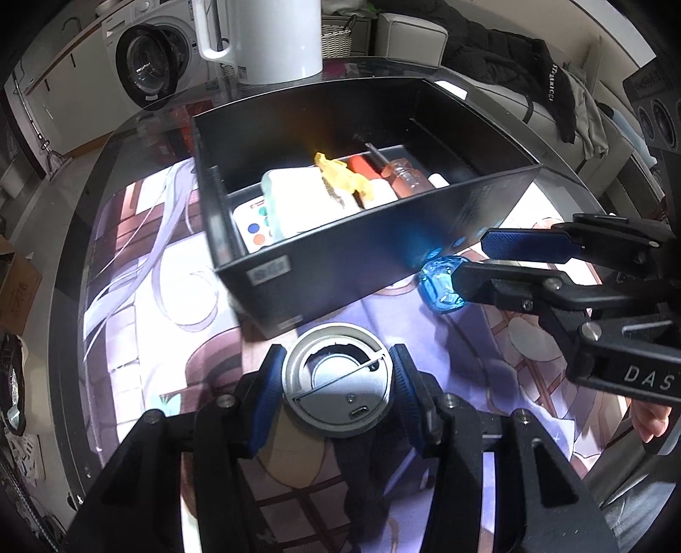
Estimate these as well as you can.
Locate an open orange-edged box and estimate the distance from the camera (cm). Not in frame.
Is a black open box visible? Yes.
